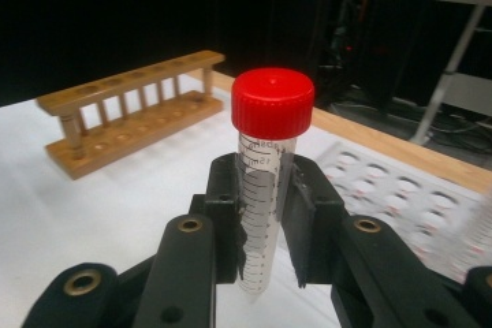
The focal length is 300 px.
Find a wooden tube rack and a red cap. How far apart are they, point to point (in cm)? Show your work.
Wooden tube rack: at (90, 146), depth ≈ 34.7 cm
Red cap: at (274, 92), depth ≈ 5.9 cm
Gap across the image ≈ 17.4 cm
Depth gap = 34.7 − 5.9 = 28.8 cm
Total distance = √(gap across the image² + depth gap²) = √(17.4² + 28.8²) = 33.6 cm
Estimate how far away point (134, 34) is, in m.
1.253
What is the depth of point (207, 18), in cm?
148.8
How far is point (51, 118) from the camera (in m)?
0.431
